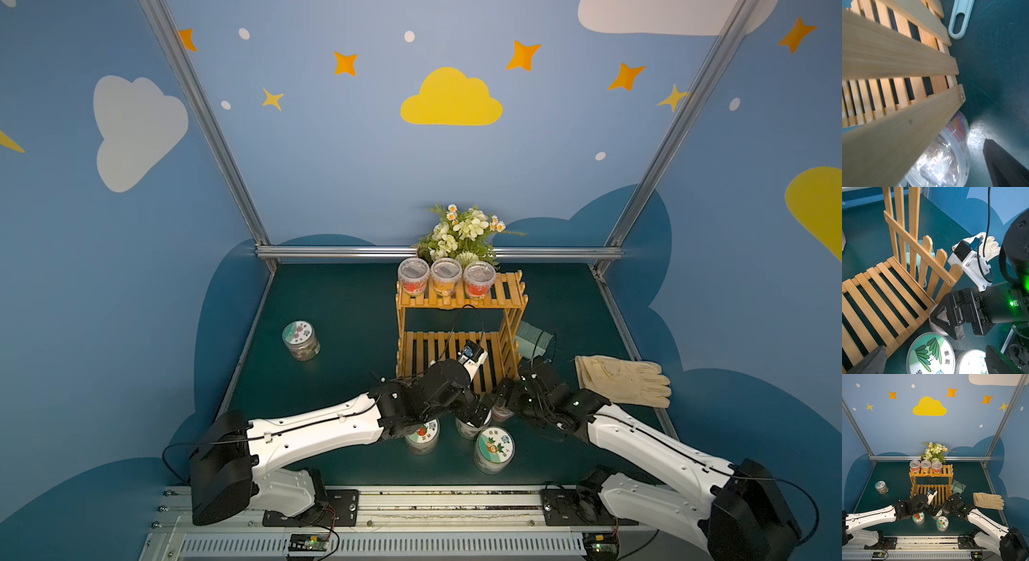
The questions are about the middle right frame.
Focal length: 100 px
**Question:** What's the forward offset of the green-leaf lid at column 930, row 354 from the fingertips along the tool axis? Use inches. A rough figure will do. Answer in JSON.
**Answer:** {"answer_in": 2}

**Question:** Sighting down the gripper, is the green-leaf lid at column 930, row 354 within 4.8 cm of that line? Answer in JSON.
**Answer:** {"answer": false}

